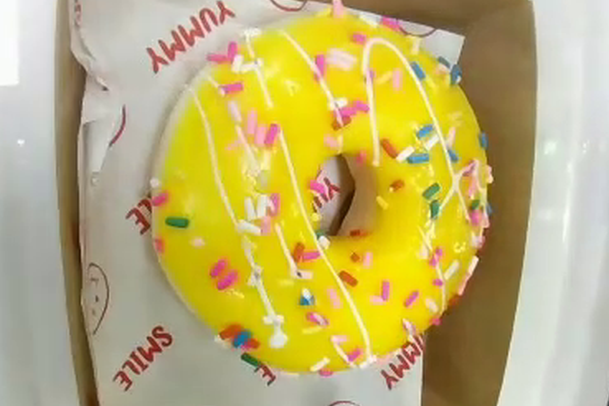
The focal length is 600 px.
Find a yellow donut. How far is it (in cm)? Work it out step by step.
Position in the image: (337, 83)
Edge pixels: (269, 28), (372, 363)
Apparent size = √((372 - 269)² + (363 - 28)²) = 350 px
True size ≈ 8.9 cm
Depth = focal length × true size / apparent size = 600 × 8.9 / 350 = 15.3 cm
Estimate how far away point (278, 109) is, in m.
0.14
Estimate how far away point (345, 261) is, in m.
0.15
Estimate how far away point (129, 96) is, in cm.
14.3
